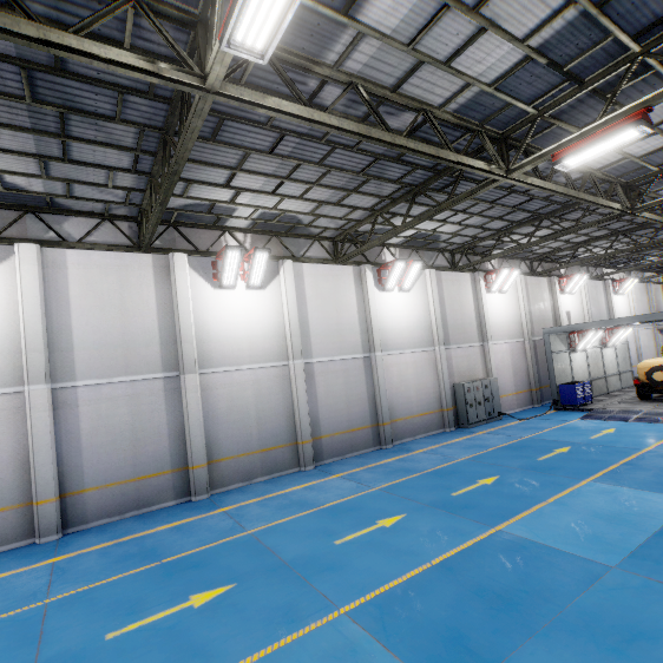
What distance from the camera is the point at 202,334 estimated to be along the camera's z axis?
1259 cm

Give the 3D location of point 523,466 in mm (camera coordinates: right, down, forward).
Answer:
(5947, 4241, 11857)

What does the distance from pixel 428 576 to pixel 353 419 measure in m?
9.23

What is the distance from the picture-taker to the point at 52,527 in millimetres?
9417

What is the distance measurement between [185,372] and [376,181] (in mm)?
8428

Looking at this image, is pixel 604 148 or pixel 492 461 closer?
pixel 604 148

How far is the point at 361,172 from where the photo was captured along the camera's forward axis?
433 inches

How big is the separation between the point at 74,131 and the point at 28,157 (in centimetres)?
151

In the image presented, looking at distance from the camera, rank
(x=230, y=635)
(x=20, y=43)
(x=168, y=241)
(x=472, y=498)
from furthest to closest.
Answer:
1. (x=168, y=241)
2. (x=472, y=498)
3. (x=230, y=635)
4. (x=20, y=43)

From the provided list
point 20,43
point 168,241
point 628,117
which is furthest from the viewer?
point 168,241

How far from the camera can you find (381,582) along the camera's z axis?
20.7ft

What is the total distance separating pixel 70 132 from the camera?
7.83 meters

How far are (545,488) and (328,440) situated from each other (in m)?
7.50

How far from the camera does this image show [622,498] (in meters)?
8.84

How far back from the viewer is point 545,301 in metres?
25.2

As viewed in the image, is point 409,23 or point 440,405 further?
point 440,405

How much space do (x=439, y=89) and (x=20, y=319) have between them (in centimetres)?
1165

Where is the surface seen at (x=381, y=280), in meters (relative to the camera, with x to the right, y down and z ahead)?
(2.23, -2.28, 17.41)

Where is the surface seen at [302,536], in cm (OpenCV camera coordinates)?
(-67, 467, 834)

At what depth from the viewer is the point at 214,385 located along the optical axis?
12.6m

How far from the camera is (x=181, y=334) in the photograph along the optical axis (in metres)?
12.0

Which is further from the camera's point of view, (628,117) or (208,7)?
(628,117)

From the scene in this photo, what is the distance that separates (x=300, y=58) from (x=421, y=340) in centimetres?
1367
